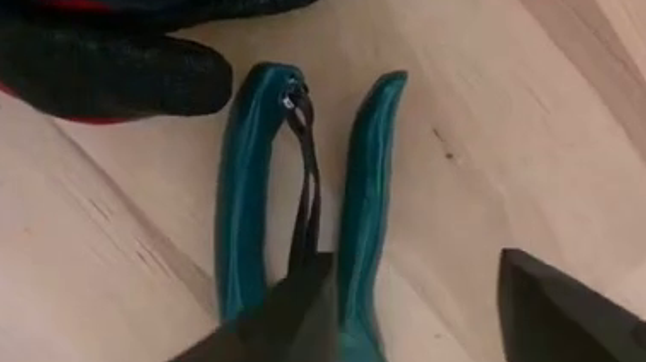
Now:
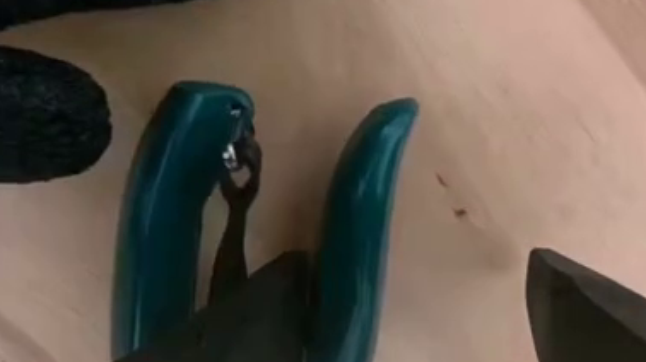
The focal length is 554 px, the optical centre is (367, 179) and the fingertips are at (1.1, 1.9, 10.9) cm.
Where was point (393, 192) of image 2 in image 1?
[392, 131]
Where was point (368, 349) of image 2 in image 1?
[377, 247]
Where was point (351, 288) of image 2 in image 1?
[364, 204]
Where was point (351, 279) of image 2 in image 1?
[363, 198]
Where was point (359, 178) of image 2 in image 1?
[370, 122]
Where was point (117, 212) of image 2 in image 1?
[220, 144]
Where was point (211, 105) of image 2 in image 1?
[277, 76]
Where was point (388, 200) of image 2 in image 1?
[388, 137]
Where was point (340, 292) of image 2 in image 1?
[358, 207]
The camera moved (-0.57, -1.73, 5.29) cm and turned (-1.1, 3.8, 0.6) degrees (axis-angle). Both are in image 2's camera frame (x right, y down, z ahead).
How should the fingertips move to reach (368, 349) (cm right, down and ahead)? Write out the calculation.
Match in image 1: (377, 247)
Lens distortion: small
Corrected for the turn = (377, 247) rotated by (1.1, -3.8, -0.6) degrees = (341, 236)
Disparity in y = 236 − 349 = -113 px
Pixels from centre = 236 − 179 = 57 px
Depth = (focal length × move down − pixels from centre × move ahead) ÷ disparity = (554 × (-1.73) − 57 × 5.29) ÷ (-113) = (-958.42 − 301.53) ÷ (-113) = -1259.95 ÷ (-113) = 11.2 cm
Right of the camera = (x − centre x) × depth ÷ focal length = (368 − 367) × 11.2 ÷ 554 = 0.0 cm
Down from the camera = (y − centre y) × depth ÷ focal length = (349 − 179) × 11.2 ÷ 554 = 3.4 cm
Offset = (right, down, depth) − fingertips = (0.0, 3.4, 11.2) − (1.1, 1.9, 10.9) = (-1.1, 1.5, 0.3) cm
Between the fingers? maybe
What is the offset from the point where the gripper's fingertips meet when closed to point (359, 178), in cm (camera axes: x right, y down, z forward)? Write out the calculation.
Match in image 1: (370, 122)
Lens distortion: small
Corrected for the turn = (370, 122) rotated by (1.1, -3.8, -0.6) degrees = (333, 111)
Disparity in y = 111 − 178 = -67 px
Pixels from centre = 111 − 179 = -68 px
Depth = (focal length × move down − pixels from centre × move ahead) ÷ disparity = (554 × (-1.73) − (-68) × 5.29) ÷ (-67) = (-958.42 − (-359.72)) ÷ (-67) = -598.7 ÷ (-67) = 8.9 cm
Right of the camera = (x − centre x) × depth ÷ focal length = (359 − 367) × 8.9 ÷ 554 = -0.1 cm
Down from the camera = (y − centre y) × depth ÷ focal length = (178 − 179) × 8.9 ÷ 554 = 0.0 cm
Offset = (right, down, depth) − fingertips = (-0.1, 0.0, 8.9) − (1.1, 1.9, 10.9) = (-1.2, -1.9, -2.0) cm
Between the fingers? no
